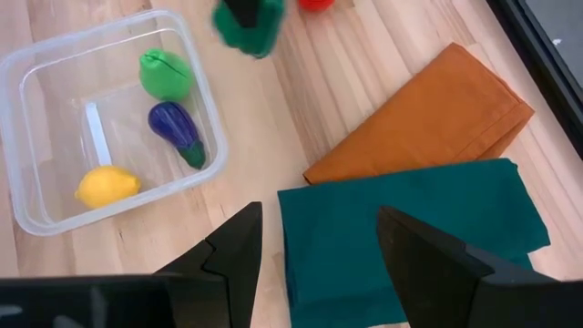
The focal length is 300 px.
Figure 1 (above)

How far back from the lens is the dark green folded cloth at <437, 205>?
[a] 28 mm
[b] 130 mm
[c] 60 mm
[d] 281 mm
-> d
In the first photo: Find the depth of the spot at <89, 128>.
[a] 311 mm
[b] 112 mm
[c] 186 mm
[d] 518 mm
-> a
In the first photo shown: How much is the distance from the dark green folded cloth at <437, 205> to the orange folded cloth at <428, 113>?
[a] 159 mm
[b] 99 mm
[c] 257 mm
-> b
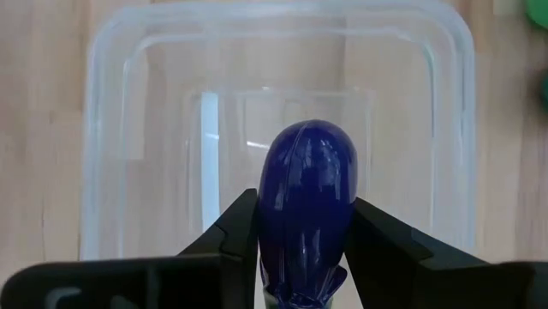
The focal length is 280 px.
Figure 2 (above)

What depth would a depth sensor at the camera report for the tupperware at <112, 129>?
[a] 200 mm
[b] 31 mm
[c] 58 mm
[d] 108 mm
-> a
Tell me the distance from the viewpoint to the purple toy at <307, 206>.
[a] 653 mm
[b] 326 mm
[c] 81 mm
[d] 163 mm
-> c
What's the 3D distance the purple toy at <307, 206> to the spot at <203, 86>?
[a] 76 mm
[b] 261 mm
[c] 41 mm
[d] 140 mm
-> d
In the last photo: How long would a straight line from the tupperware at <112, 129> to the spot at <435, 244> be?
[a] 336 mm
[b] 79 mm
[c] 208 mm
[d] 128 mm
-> c
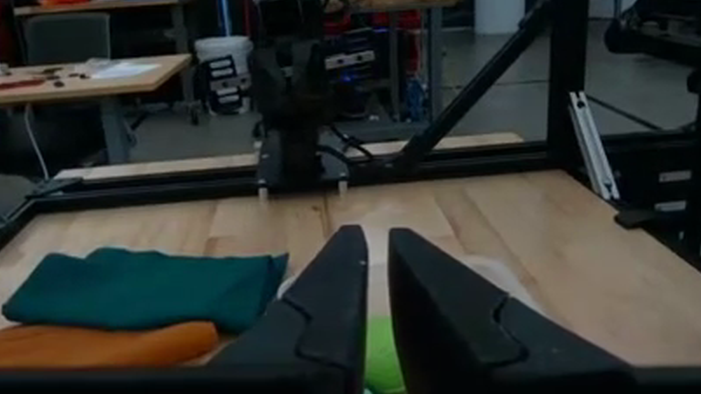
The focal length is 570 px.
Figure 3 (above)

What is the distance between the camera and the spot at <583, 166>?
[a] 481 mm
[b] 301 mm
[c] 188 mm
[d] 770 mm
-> d
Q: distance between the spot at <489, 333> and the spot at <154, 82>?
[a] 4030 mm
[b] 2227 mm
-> b
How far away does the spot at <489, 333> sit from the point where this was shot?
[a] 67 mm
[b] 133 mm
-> a
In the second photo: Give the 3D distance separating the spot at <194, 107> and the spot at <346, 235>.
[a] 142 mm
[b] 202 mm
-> a
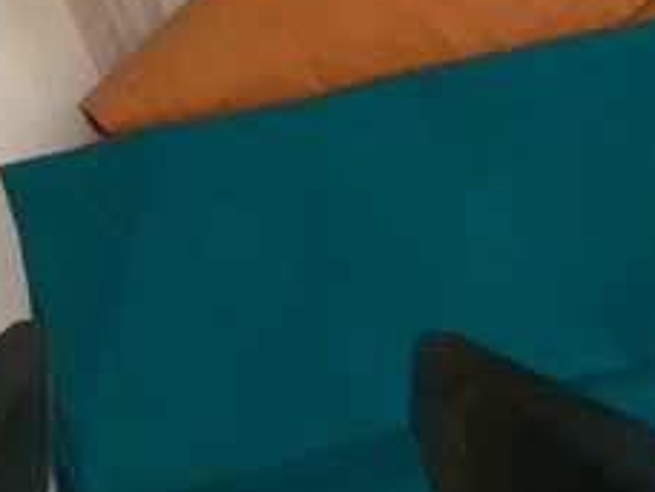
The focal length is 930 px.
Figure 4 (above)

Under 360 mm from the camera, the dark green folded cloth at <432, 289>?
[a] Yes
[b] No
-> a
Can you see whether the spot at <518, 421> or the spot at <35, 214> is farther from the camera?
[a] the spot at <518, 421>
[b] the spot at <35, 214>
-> b
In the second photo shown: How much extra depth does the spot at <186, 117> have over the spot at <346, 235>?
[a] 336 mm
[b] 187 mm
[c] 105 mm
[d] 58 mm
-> c
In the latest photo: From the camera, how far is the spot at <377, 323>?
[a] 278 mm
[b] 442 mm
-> a
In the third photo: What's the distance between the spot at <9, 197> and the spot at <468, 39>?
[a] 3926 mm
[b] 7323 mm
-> a
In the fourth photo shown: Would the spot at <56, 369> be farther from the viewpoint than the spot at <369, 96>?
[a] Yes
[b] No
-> b
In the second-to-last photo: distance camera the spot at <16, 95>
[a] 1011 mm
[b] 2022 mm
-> b
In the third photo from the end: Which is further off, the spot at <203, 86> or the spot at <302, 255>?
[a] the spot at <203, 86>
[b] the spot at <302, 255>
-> a
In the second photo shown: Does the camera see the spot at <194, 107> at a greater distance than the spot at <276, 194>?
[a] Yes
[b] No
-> a
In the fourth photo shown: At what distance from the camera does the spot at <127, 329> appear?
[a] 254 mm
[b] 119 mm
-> a
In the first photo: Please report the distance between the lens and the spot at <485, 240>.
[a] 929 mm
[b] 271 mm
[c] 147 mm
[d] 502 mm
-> b
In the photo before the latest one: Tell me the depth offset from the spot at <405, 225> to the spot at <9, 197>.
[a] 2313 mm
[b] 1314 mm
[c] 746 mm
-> a
